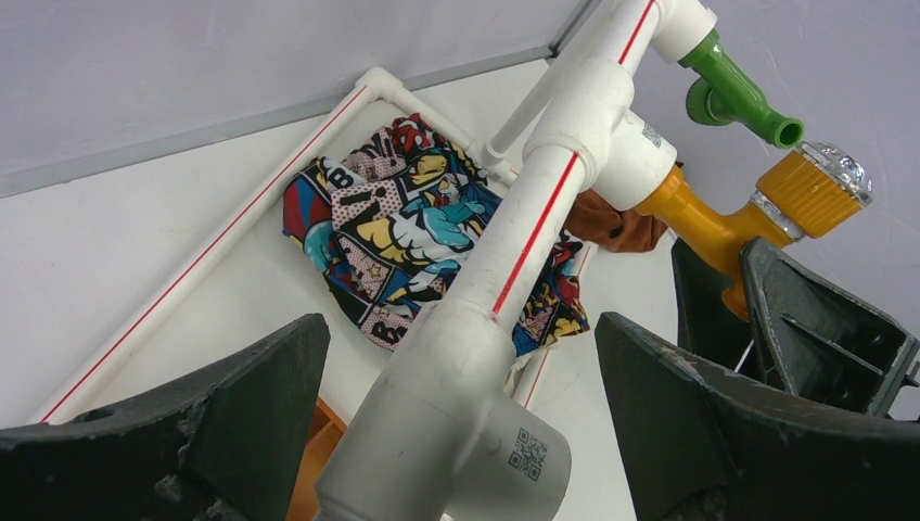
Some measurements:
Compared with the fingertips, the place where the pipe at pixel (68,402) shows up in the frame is lower.
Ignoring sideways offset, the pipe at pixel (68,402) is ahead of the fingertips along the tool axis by 7.8cm.
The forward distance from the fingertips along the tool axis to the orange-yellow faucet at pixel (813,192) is 7.9cm.
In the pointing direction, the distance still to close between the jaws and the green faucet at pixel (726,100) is 20.5cm.
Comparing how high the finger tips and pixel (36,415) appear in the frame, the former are higher.
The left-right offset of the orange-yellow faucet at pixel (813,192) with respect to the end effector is 16.2cm to the right.
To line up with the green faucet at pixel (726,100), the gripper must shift right.
